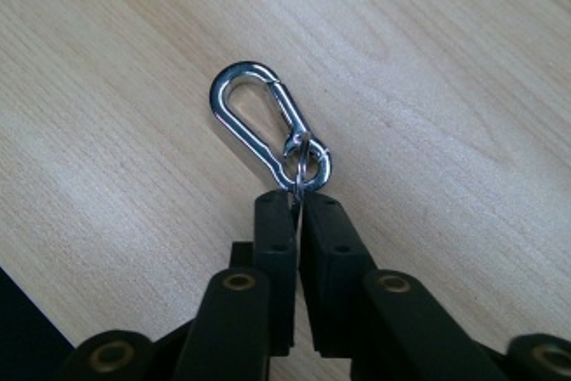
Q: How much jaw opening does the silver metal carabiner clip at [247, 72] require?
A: 19 mm.
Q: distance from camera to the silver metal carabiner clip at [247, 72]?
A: 122 mm.
